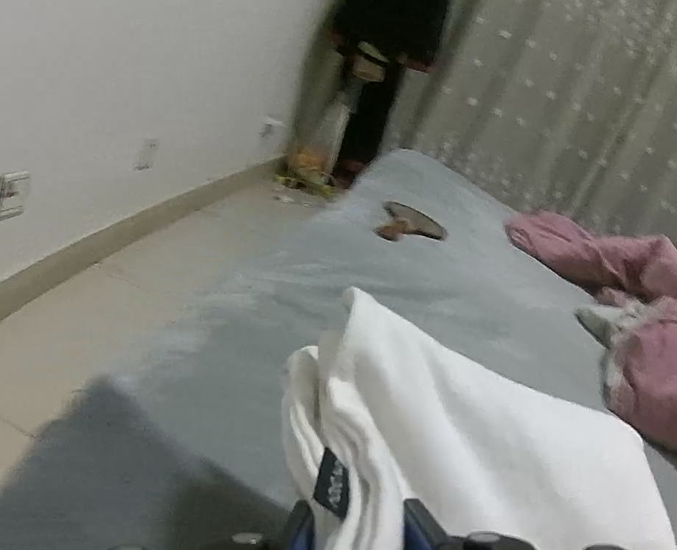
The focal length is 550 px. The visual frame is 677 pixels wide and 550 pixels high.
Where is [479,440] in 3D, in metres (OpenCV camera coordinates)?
(0.046, 0.053, 0.170)

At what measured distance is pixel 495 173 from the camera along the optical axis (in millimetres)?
2496

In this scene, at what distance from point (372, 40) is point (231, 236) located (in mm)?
1028

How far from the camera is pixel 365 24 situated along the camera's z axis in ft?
7.00

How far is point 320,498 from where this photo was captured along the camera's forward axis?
129 millimetres

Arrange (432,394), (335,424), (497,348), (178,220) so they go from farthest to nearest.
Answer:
(178,220) → (497,348) → (432,394) → (335,424)

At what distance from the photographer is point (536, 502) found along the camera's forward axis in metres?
0.16

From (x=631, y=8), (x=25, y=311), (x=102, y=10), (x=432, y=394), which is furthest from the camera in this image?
(x=631, y=8)

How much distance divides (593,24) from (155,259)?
6.934 feet

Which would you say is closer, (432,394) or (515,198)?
(432,394)

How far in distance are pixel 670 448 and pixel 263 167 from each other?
2.05 m

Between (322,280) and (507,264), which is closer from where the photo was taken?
(322,280)

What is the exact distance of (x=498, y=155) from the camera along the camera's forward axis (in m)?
2.46

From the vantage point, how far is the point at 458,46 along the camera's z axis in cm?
233.5

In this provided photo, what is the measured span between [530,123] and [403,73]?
2.031ft

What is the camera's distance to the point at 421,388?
17.1cm

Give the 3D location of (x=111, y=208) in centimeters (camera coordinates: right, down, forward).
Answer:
(-59.9, -19.7, 137.9)

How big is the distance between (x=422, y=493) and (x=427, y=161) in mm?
1544

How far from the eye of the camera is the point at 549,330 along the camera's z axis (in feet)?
2.67

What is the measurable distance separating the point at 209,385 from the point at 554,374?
0.48m

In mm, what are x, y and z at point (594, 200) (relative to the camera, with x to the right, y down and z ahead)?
(1183, -393, 2382)

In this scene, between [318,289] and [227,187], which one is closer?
[318,289]

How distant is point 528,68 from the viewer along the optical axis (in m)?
2.30
